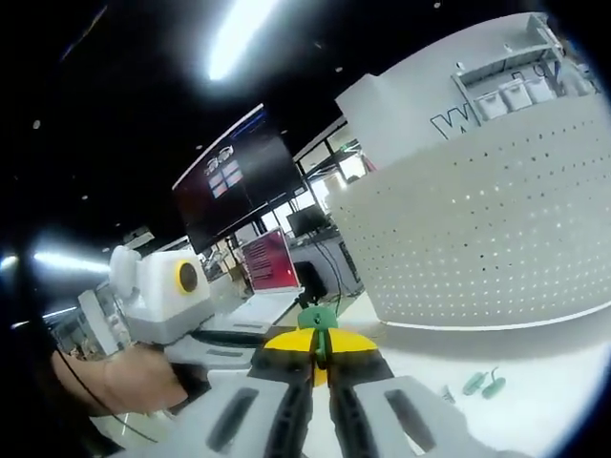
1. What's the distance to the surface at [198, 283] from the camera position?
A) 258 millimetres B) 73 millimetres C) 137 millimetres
C
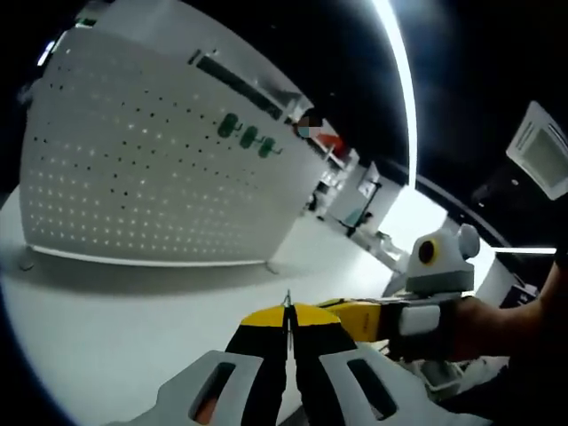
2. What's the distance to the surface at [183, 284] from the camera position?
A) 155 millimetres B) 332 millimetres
B
